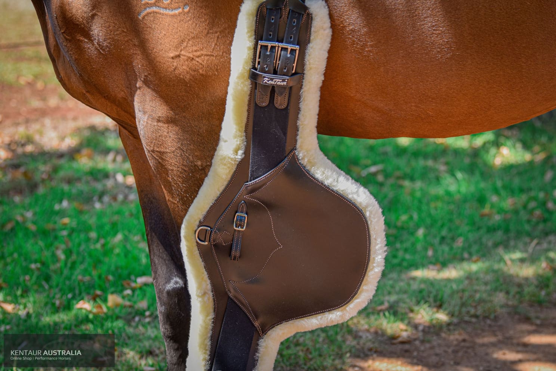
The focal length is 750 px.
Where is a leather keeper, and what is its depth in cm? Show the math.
Location: (275, 79)
Endpoints: (249, 76), (300, 81)
Span in pixels = sqrt((300 - 249)^2 + (81 - 76)^2) = 51 px
Real span: about 8.1 cm
Distance = focal length * real span / span in pixels = 750 * 8.1 / 51 = 119.1 cm
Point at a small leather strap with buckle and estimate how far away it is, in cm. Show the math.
Location: (238, 230)
Endpoints: (234, 260), (243, 201)
Span in pixels = sqrt((243 - 234)^2 + (260 - 201)^2) = 60 px
Real span: about 9.7 cm
Distance = focal length * real span / span in pixels = 750 * 9.7 / 60 = 121.2 cm
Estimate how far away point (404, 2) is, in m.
1.148
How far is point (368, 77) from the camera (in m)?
1.185
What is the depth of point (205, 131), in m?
1.217
